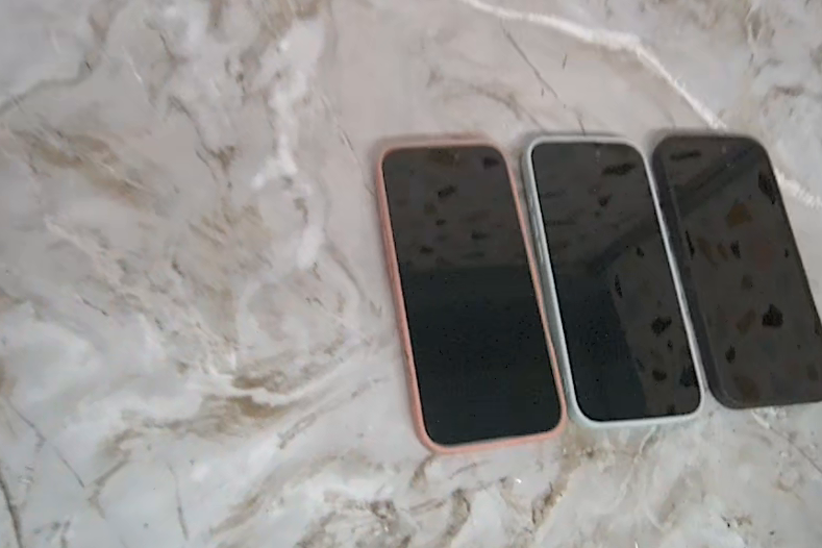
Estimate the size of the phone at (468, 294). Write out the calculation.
Physical size: about 14.7 cm
Edges: (443, 142), (494, 443)
Apparent size = sqrt((494 - 443)^2 + (443 - 142)^2) = 305 px
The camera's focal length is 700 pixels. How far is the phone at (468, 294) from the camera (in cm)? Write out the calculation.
Distance = focal length * physical size / apparent size = 700 * 14.7 / 305 = 33.7 cm
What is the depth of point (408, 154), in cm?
37.0
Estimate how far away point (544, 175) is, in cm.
38.5
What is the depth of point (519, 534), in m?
0.322
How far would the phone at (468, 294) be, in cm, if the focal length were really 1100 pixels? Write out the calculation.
Distance = focal length * physical size / apparent size = 1100 * 14.7 / 305 = 53.0 cm
